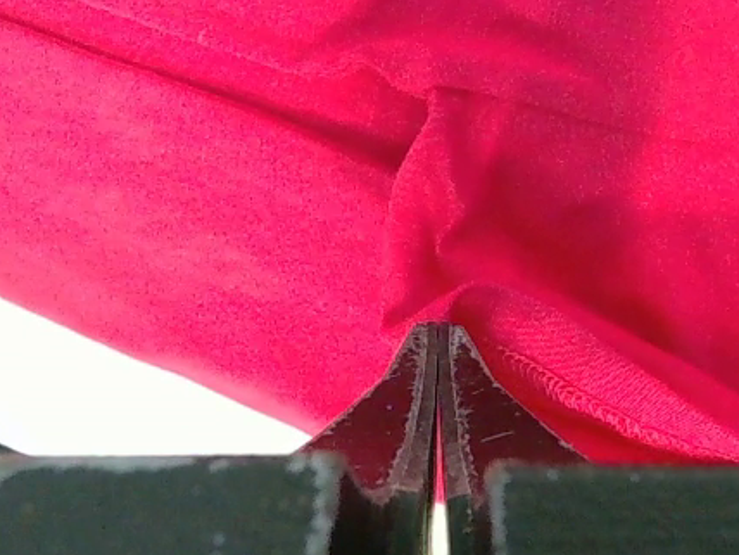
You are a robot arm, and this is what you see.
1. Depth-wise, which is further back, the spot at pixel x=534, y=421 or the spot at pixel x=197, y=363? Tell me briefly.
Probably the spot at pixel x=197, y=363.
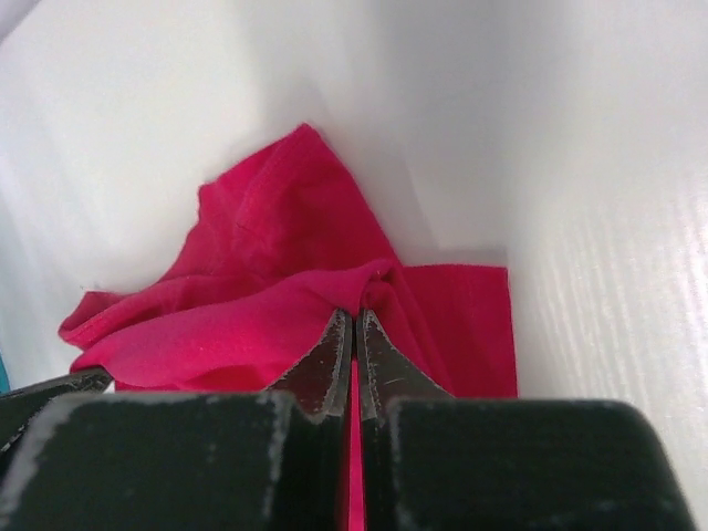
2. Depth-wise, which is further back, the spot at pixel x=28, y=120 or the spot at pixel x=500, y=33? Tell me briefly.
Probably the spot at pixel x=28, y=120.
